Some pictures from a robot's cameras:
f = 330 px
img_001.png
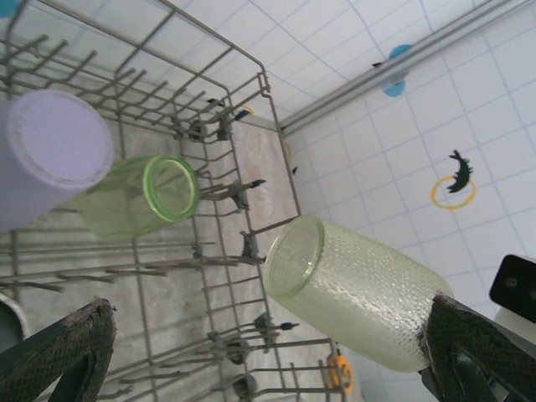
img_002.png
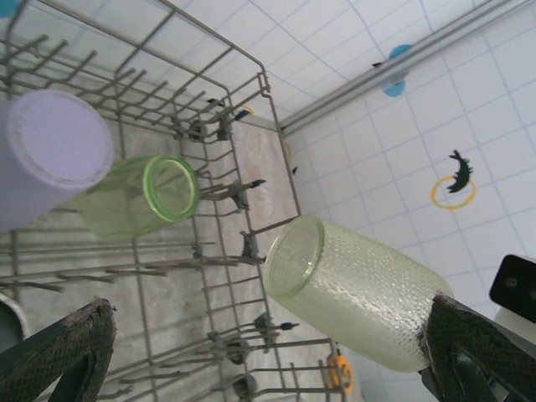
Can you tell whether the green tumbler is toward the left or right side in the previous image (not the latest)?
left
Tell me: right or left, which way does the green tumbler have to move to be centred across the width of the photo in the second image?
right
